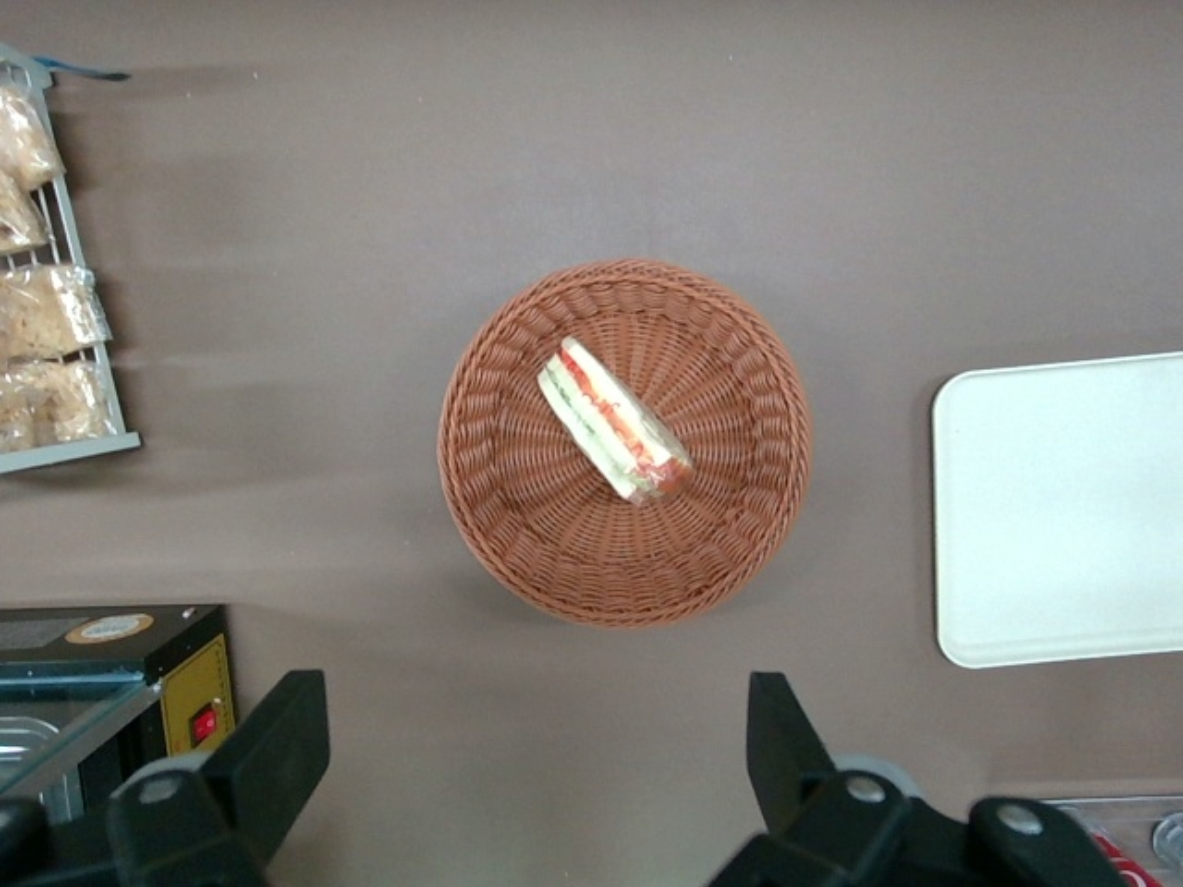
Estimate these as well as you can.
If I stand where the camera is, which way do I move my hand to go from the sandwich @ x=612, y=425 to the red button @ x=206, y=725, right or left? left
If the red button @ x=206, y=725 slides right in the image, does the sideways gap between it and the sandwich @ x=612, y=425 get smaller? yes
In a smallest-to-largest lineup, would putting the round reddish-brown basket @ x=500, y=499 after the sandwich @ x=612, y=425 be a mistake? no
